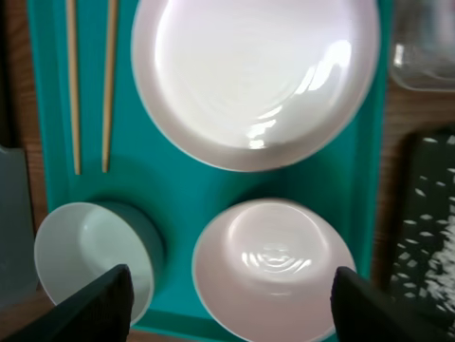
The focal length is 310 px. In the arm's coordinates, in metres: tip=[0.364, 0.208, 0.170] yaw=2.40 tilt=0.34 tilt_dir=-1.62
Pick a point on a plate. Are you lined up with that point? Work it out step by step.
Plate: at (253, 67)
Going straight down, the gripper lands at: (276, 177)
Error right in the picture: about -0.020 m
Error up in the picture: about 0.089 m
Picture right, in the arm's axes = (cos(yaw), sin(yaw)) = (cos(2.40), sin(2.40)) = (-0.737, 0.675)
Picture up, in the arm's axes = (-sin(yaw), cos(yaw)) = (-0.675, -0.737)
Move = error right * picture right + error up * picture up = -0.020 * (-0.737, 0.675) + 0.089 * (-0.675, -0.737) = (-0.045, -0.079) m
New position = tip + move = (0.364, 0.208) + (-0.045, -0.079) = (0.319, 0.129) m
Length of the move = sqrt((-0.045)^2 + (-0.079)^2) = 0.091 m
Lined up (within 0.02 m)? 0.091 >= 0.02, so no
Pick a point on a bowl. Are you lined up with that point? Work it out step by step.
Bowl: at (97, 236)
Going straight down, the gripper lands at: (276, 177)
Error right in the picture: about -0.179 m
Error up in the picture: about -0.070 m
Picture right, in the arm's axes = (cos(yaw), sin(yaw)) = (cos(2.40), sin(2.40)) = (-0.737, 0.675)
Picture up, in the arm's axes = (-sin(yaw), cos(yaw)) = (-0.675, -0.737)
Move = error right * picture right + error up * picture up = -0.179 * (-0.737, 0.675) + (-0.070) * (-0.675, -0.737) = (0.179, -0.069) m
New position = tip + move = (0.364, 0.208) + (0.179, -0.069) = (0.543, 0.139) m
Length of the move = sqrt(0.179^2 + (-0.069)^2) = 0.192 m
Lined up (within 0.02 m)? 0.192 >= 0.02, so no
